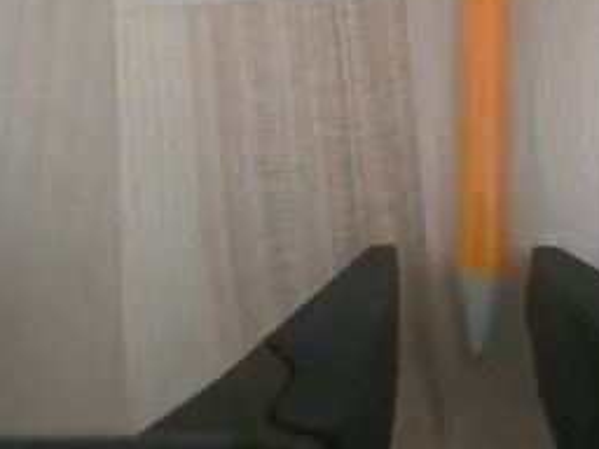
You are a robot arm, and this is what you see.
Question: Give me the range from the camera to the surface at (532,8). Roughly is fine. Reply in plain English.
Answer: It's about 4 inches away.

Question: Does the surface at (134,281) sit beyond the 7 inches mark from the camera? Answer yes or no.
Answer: No.

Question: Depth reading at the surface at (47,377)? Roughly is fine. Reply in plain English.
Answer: 5 inches or so.

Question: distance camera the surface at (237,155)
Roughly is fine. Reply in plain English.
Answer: Roughly 5 inches.

